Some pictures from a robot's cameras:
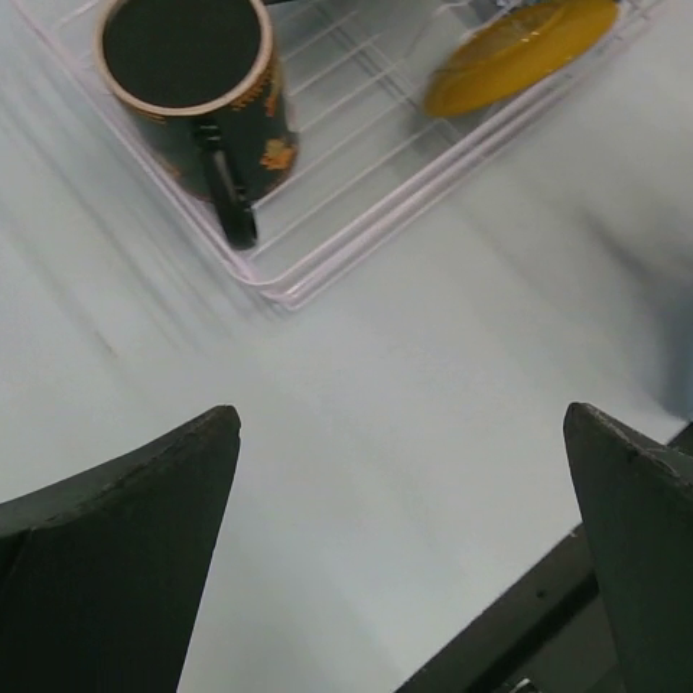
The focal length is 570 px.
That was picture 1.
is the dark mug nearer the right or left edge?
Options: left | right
left

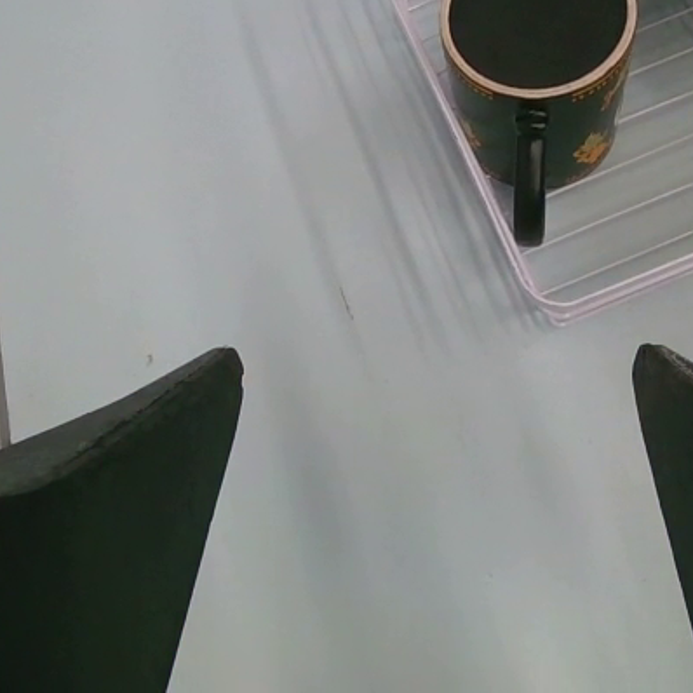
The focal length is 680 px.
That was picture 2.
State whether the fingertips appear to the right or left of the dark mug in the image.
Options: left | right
left

